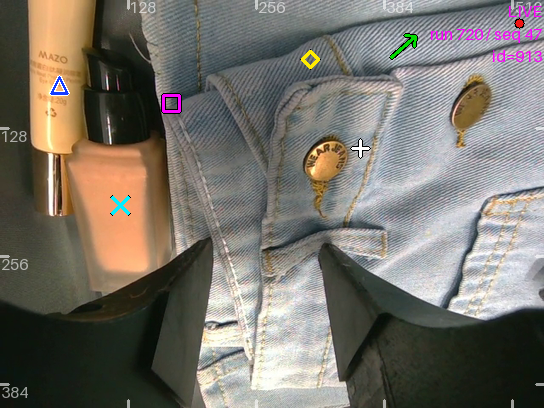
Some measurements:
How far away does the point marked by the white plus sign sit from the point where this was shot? Approximately 4.8 inches.
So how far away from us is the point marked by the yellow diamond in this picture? Approximately 4.2 inches.
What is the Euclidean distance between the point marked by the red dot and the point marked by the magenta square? Approximately 4.7 inches.
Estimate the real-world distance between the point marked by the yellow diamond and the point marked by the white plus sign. Approximately 1.4 inches.
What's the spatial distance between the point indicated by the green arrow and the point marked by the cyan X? Approximately 4.9 inches.
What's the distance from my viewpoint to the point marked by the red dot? Approximately 4.2 inches.
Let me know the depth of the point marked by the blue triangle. Approximately 4.8 inches.
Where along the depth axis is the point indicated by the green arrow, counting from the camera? Approximately 4.2 inches.
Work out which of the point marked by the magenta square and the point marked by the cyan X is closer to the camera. The point marked by the magenta square.
